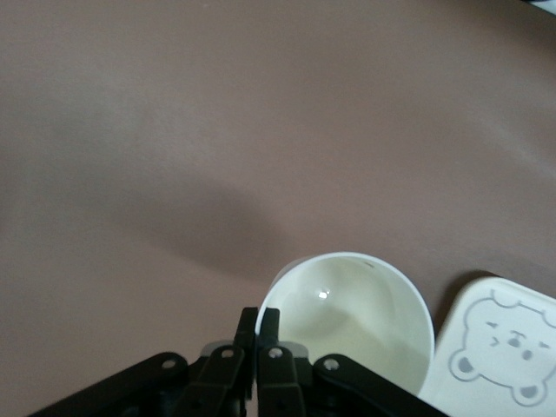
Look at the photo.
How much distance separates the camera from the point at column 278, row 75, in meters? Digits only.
0.301
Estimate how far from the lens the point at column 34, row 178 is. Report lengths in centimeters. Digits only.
31.4
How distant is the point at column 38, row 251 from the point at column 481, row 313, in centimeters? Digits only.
41.7
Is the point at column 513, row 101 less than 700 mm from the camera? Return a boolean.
true
